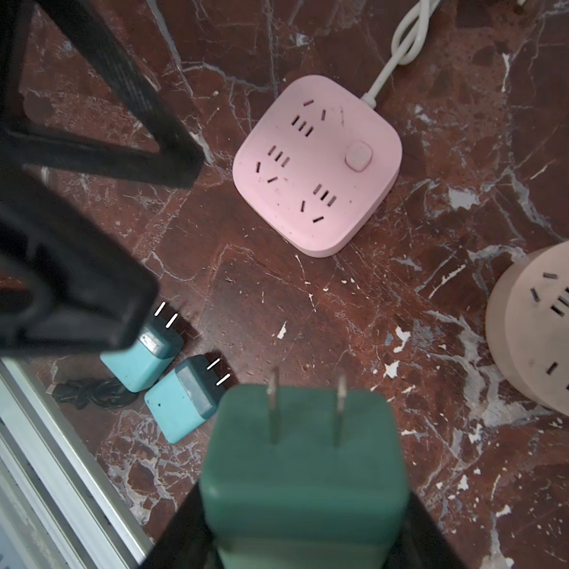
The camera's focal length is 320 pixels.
### Width across the pink square power strip at (316, 165), please.
About 3.9 in.

### Please compare the dark green two-prong plug at (304, 468) and the round beige socket at (553, 334) and say which is nearer to the camera.
The dark green two-prong plug is closest.

### depth from camera for the pink square power strip at (316, 165)
About 8.5 in.

